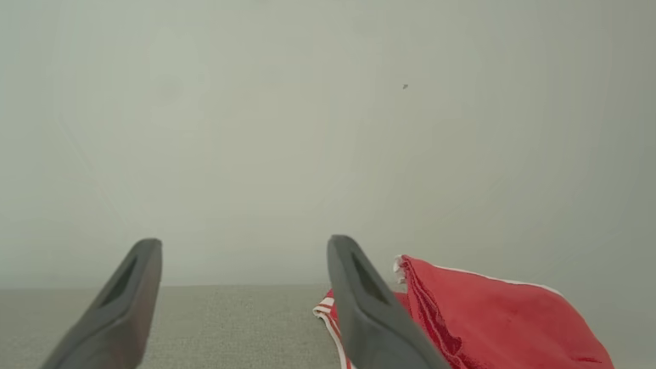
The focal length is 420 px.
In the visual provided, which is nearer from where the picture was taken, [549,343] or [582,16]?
[549,343]

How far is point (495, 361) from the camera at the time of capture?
0.849 feet

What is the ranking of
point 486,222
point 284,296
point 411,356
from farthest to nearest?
point 486,222 → point 284,296 → point 411,356

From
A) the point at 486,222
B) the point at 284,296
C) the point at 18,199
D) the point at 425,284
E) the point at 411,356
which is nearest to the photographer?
the point at 411,356

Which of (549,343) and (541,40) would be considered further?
(541,40)

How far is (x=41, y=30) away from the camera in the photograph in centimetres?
49.1

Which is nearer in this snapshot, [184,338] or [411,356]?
[411,356]

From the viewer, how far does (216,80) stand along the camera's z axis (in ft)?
1.777

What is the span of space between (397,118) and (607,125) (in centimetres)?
29.2

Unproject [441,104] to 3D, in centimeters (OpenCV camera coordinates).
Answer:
(14.6, -10.3, 59.8)

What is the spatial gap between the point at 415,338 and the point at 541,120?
0.617 m

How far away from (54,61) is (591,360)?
0.638 meters

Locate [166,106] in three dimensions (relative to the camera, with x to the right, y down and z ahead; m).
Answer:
(-0.210, -0.104, 0.537)

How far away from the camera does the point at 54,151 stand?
0.525 metres

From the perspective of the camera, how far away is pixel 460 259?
2.159ft

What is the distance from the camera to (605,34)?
611 mm

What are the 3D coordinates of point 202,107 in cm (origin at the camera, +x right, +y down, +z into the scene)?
(-16.4, -10.2, 54.6)

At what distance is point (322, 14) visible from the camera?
1.793ft

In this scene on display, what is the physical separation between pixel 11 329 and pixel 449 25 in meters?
0.600

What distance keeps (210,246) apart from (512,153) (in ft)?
1.453

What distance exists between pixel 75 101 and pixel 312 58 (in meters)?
0.311

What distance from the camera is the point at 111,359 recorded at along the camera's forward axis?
0.070 metres

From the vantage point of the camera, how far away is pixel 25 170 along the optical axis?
524 millimetres
